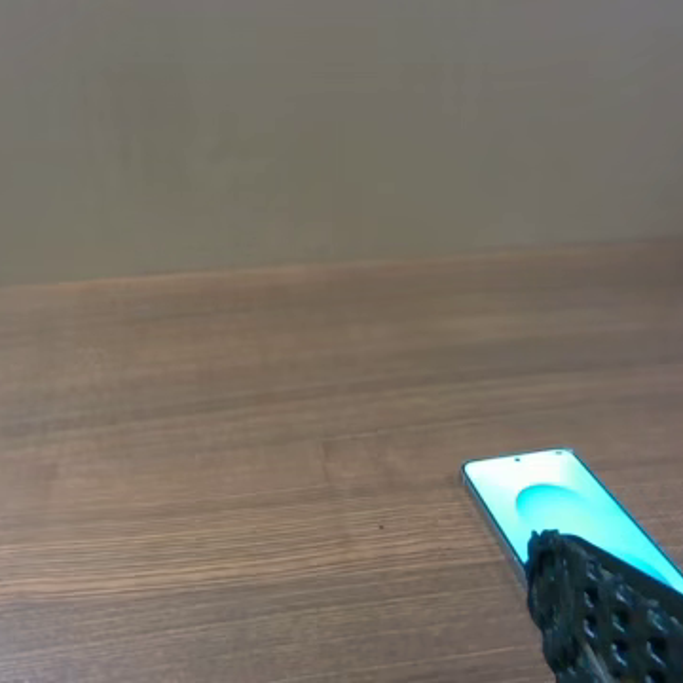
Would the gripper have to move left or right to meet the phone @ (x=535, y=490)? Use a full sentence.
To grasp the phone @ (x=535, y=490), the jaws have to slide right.
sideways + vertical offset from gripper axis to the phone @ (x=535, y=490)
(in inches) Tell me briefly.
Shift 5.9 in right and 5.6 in down.
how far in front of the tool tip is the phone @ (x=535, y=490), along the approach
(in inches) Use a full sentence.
The gripper's remaining advance to be level with the phone @ (x=535, y=490) is 7.5 in.
